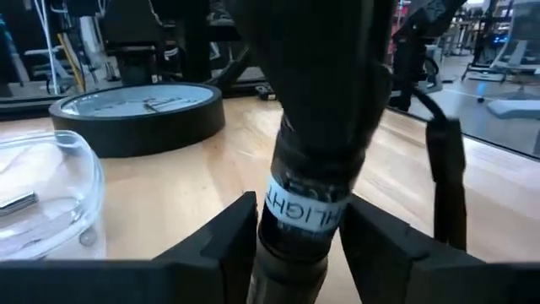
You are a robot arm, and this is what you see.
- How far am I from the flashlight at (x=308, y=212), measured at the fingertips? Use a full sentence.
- From the end effector fingertips to the flashlight at (x=308, y=212) it is 1.1 in.
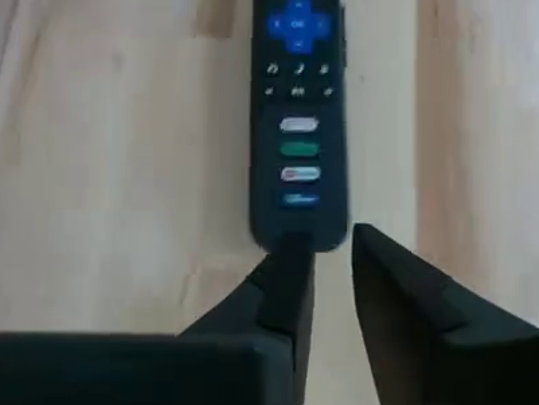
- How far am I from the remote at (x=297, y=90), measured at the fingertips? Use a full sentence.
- From the end effector fingertips to the remote at (x=297, y=90) it is 3.6 in.
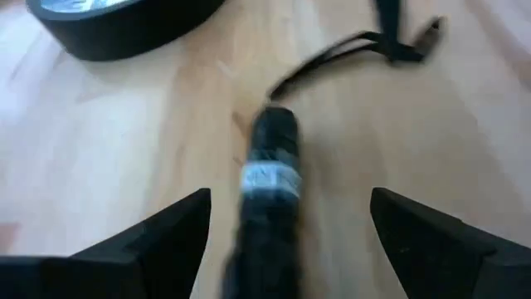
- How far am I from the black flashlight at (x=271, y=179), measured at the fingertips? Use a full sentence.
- From the end effector fingertips to the black flashlight at (x=271, y=179) it is 0.6 in.
